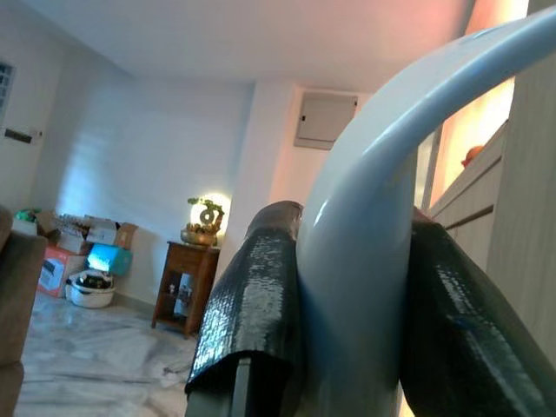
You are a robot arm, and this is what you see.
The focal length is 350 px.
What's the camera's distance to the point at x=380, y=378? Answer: Relative to the camera, the point at x=380, y=378 sits at a depth of 2.6 inches.
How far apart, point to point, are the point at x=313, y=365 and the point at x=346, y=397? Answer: Measured in 3D, the distance from the point at x=313, y=365 to the point at x=346, y=397 is 0.3 inches.
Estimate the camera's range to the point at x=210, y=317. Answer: The distance between the lens and the point at x=210, y=317 is 2.3 inches.
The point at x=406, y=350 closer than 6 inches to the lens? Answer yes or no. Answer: Yes.
